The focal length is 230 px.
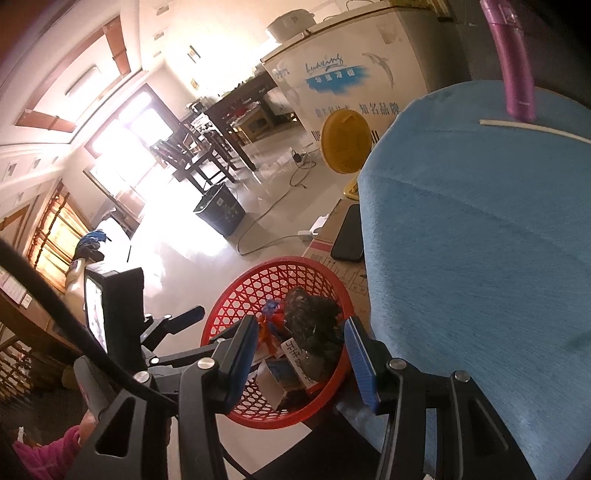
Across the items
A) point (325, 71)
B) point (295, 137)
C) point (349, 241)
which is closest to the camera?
point (349, 241)

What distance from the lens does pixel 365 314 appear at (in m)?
0.326

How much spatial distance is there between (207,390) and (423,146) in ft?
0.952

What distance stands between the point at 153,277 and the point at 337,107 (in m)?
2.223

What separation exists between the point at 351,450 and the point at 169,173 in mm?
4960

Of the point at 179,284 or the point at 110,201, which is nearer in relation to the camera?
the point at 179,284

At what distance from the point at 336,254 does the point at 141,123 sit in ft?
16.857

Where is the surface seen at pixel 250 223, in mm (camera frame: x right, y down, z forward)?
(-328, -240, 1508)

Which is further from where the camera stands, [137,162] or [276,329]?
[137,162]

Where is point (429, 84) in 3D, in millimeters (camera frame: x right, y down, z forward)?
(489, -652, 548)

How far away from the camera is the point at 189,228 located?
212.1cm

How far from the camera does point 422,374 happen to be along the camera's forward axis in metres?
0.066

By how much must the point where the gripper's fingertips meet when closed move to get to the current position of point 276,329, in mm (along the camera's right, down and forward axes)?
(-38, 77, 227)

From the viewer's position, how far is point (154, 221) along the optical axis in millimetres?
3273

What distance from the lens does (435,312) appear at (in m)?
0.124

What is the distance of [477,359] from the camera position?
93mm

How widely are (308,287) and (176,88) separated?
5.254 m

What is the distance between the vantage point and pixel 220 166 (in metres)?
2.116

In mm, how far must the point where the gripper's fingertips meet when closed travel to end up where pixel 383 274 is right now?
73

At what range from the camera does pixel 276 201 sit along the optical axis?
148.6cm

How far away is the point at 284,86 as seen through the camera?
1.135m

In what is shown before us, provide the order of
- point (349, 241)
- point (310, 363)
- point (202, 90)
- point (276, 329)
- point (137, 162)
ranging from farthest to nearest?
point (137, 162) > point (202, 90) > point (349, 241) > point (276, 329) > point (310, 363)

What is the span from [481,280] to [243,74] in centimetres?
315.0

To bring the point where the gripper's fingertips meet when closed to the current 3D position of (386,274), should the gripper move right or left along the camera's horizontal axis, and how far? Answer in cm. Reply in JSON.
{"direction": "right", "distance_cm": 6.3}

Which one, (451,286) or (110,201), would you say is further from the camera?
(110,201)

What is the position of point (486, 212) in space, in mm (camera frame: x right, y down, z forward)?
(154, -38, 136)

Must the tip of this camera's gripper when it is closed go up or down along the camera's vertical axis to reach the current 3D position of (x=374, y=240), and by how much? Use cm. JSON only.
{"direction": "up", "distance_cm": 5.2}
